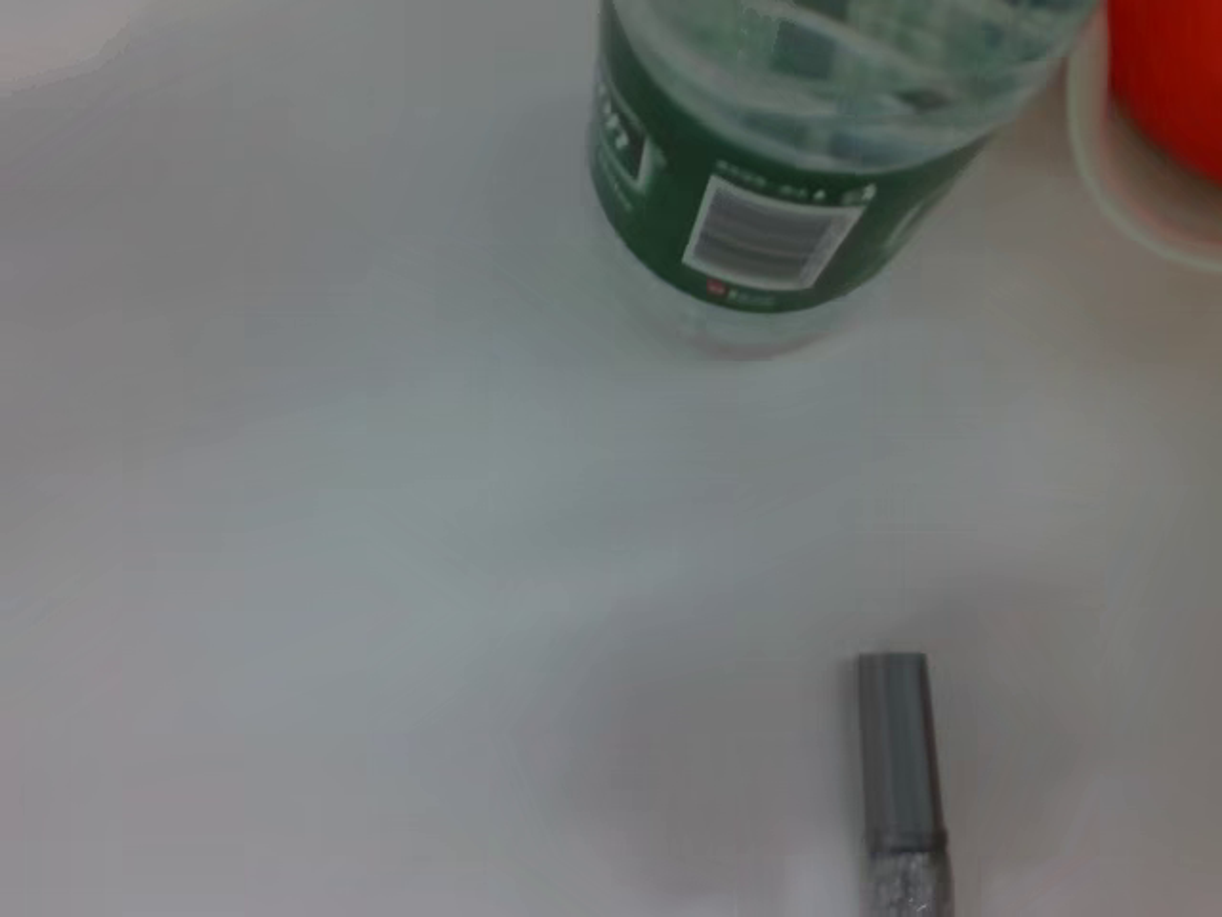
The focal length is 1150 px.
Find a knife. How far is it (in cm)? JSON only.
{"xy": [898, 767], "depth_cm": 19.4}
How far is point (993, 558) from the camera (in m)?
0.217
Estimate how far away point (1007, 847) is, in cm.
20.6
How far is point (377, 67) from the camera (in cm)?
23.0
